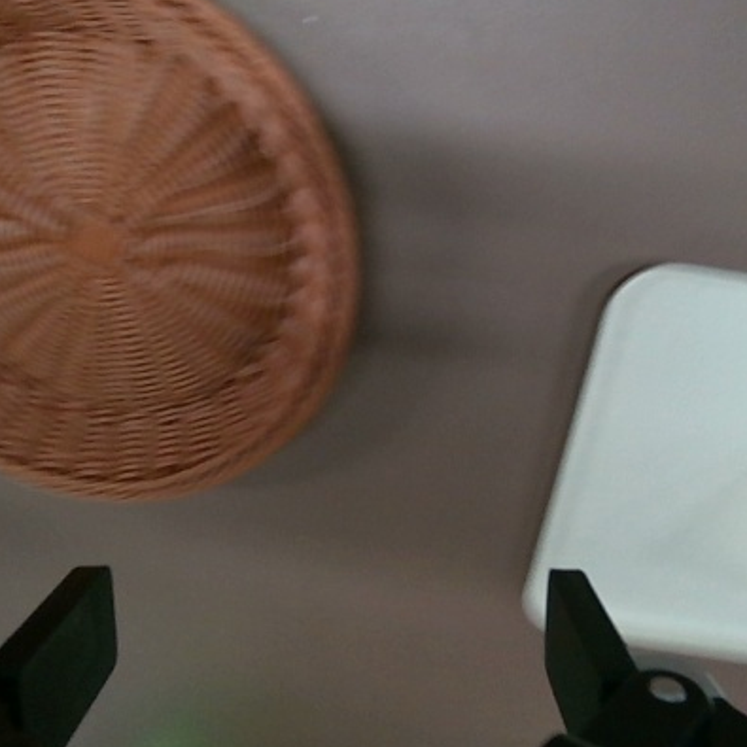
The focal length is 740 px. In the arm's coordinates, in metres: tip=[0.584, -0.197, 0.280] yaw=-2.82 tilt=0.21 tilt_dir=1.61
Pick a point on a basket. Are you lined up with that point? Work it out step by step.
Basket: pixel (65, 220)
Going straight down, the gripper lands at: (395, 259)
Error right in the image ≈ -0.185 m
Error up in the image ≈ 0.025 m
Image right, in the arm's axes = (cos(yaw), sin(yaw)) = (cos(-2.82), sin(-2.82)) = (-0.949, -0.316)
Image up, in the arm's axes = (-sin(yaw), cos(yaw)) = (0.316, -0.949)
Move = error right · image right + error up · image up = -0.185 · (-0.949, -0.316) + 0.025 · (0.316, -0.949) = (0.183, 0.035) m
Goal = tip + move = (0.584, -0.197) + (0.183, 0.035) = (0.767, -0.162) m
Length of the move = √(0.183² + 0.035²) = 0.186 m
Lined up (within 0.02 m)? 0.186 ≥ 0.02, so no
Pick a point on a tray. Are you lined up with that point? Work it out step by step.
Tray: pixel (689, 428)
Going straight down, the gripper lands at: (395, 259)
Error right in the image ≈ 0.181 m
Error up in the image ≈ -0.107 m
Image right, in the arm's axes = (cos(yaw), sin(yaw)) = (cos(-2.82), sin(-2.82)) = (-0.949, -0.316)
Image up, in the arm's axes = (-sin(yaw), cos(yaw)) = (0.316, -0.949)
Move = error right · image right + error up · image up = 0.181 · (-0.949, -0.316) + (-0.107) · (0.316, -0.949) = (-0.206, 0.044) m
Goal = tip + move = (0.584, -0.197) + (-0.206, 0.044) = (0.378, -0.153) m
Length of the move = √((-0.206)² + 0.044²) = 0.211 m
Lined up (within 0.02 m)? 0.211 ≥ 0.02, so no
